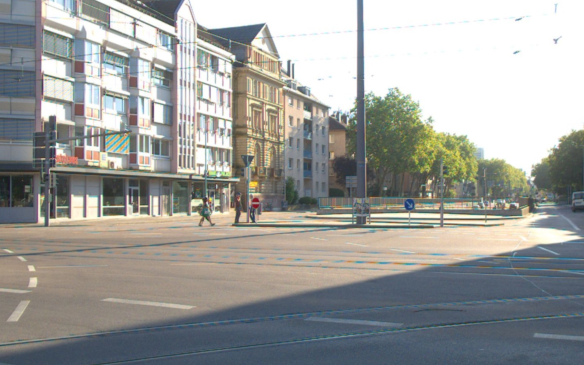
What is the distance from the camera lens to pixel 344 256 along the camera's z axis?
18.0 meters

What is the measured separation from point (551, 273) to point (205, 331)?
340 inches

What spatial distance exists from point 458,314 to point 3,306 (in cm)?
617

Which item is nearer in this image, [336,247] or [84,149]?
[336,247]

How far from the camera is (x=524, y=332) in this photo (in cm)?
752

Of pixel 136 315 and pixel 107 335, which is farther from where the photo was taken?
pixel 136 315

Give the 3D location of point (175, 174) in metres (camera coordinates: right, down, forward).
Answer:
(-10.38, -0.66, 59.92)

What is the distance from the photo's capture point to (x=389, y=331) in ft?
24.9

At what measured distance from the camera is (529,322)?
8.18m

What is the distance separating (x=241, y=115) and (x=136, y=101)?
23.0 meters

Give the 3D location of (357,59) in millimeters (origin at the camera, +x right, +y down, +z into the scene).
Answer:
(3333, -5929, 33950)

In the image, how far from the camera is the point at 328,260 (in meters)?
16.7

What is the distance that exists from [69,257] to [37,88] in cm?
3051

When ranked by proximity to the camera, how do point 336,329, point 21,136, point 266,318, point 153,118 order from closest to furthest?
point 336,329 → point 266,318 → point 21,136 → point 153,118

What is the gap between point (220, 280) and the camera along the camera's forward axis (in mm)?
12124

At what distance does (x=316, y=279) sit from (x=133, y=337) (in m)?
5.52

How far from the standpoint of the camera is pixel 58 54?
49520 mm

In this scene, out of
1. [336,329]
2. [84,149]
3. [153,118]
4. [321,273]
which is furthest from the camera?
[153,118]

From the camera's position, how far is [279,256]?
58.3ft

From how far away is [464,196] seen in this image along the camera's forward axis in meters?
56.2

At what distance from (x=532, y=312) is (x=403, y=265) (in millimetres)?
6429

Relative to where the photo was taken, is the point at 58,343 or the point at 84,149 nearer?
the point at 58,343

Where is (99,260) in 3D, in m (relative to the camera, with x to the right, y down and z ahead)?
(-4.76, 1.85, 16.65)
